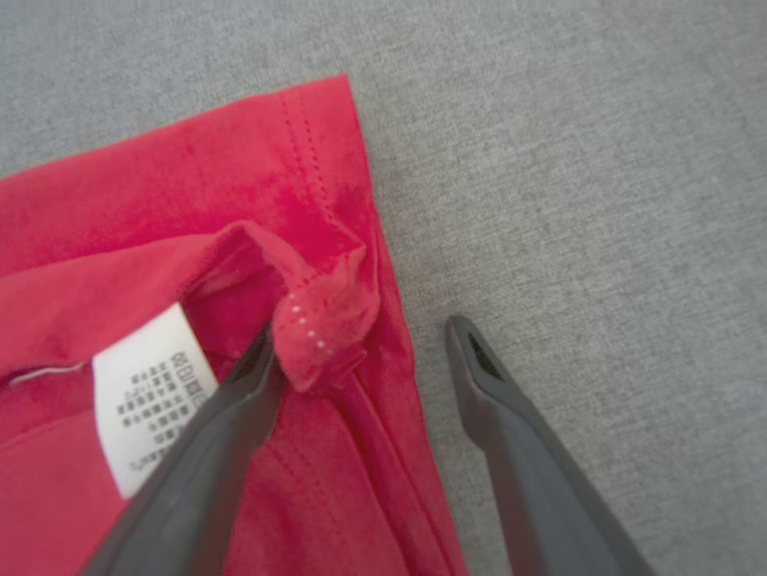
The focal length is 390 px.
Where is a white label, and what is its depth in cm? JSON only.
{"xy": [154, 378], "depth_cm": 8.4}
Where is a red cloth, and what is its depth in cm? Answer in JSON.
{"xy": [211, 214], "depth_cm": 10.2}
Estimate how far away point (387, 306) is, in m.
0.097
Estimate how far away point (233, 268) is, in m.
0.097
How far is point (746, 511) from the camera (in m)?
0.084
